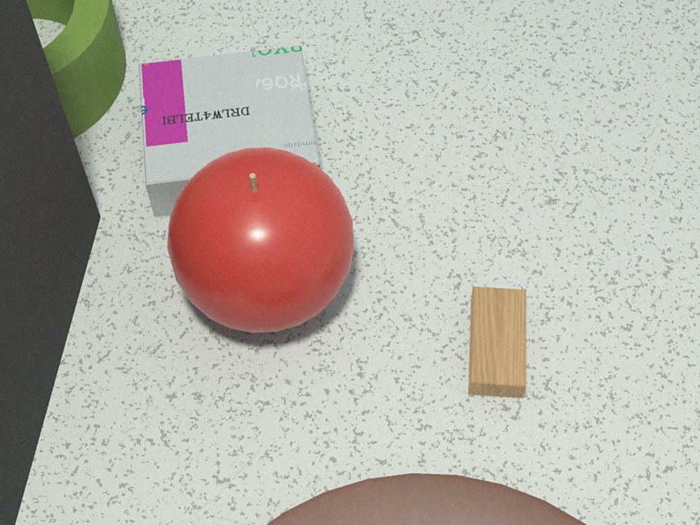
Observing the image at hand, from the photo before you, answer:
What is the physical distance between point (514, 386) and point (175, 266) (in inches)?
5.99

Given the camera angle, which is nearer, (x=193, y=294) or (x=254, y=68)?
(x=193, y=294)

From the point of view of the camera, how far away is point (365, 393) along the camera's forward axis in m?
0.504

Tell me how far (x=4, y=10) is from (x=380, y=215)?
0.208m

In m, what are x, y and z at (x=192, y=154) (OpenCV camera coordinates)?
(-0.073, -0.050, 0.539)

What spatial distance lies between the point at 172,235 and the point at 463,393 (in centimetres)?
14.2

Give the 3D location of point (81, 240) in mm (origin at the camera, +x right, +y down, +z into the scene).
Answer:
(-122, -10, 527)

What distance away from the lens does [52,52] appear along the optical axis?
1.791 feet

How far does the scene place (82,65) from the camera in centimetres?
55.1

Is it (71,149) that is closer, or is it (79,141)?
(71,149)

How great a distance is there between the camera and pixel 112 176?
567mm

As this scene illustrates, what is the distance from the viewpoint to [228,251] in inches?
18.28

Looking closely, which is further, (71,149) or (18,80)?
(71,149)

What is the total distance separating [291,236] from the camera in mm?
466

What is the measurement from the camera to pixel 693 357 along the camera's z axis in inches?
20.13

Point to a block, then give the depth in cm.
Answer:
(497, 342), 50.2 cm

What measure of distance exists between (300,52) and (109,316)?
0.160m

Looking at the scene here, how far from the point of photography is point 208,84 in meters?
0.561
